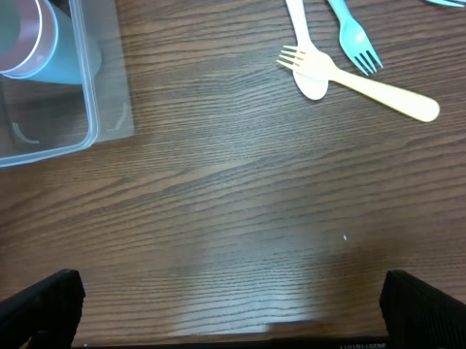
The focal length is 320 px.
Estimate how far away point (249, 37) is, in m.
0.321
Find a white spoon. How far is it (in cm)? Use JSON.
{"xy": [313, 87], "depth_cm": 30.4}
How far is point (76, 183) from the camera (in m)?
0.371
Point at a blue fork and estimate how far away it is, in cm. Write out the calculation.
Location: (356, 44)
Opposite edges: (340, 42), (363, 30)
Apparent size = √((363 − 340)² + (42 − 30)²) = 26 px
Physical size ≈ 2.3 cm
Distance = focal length × physical size ÷ apparent size = 320 × 2.3 ÷ 26 = 28.3 cm
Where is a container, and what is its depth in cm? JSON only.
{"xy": [0, 121], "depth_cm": 37.8}
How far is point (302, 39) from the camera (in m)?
0.302
